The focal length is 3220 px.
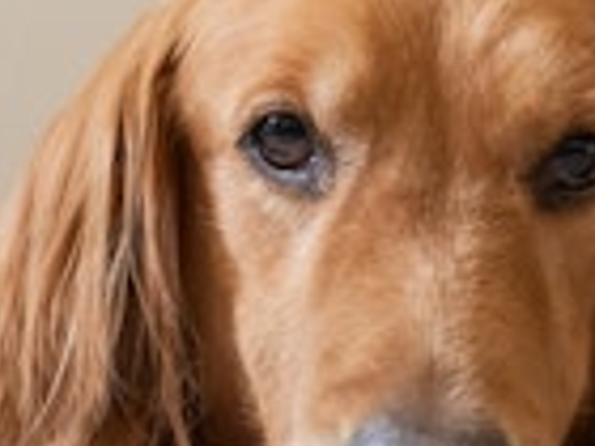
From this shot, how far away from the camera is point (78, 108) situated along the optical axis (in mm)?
1196

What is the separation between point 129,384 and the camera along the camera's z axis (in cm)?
119

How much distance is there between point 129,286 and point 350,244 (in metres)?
0.11

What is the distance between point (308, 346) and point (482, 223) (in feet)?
0.24

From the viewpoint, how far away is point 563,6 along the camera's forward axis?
44.3 inches

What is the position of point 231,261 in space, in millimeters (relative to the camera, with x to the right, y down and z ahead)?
(-23, 14, 1150)

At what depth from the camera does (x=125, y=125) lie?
116cm

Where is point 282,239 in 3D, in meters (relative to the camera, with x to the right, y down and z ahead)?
(-0.01, 0.01, 1.12)

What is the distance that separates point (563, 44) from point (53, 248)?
21 centimetres

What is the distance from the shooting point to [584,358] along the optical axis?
1144mm

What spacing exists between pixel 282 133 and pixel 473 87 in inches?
2.7

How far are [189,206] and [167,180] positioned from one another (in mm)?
14

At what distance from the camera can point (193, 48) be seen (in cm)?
115

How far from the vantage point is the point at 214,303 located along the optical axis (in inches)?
46.1

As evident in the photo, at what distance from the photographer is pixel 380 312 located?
107cm

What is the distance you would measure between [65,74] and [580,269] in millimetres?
1416

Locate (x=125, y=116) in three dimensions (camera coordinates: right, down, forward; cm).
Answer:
(-6, -4, 116)

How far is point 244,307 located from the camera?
1.14 meters
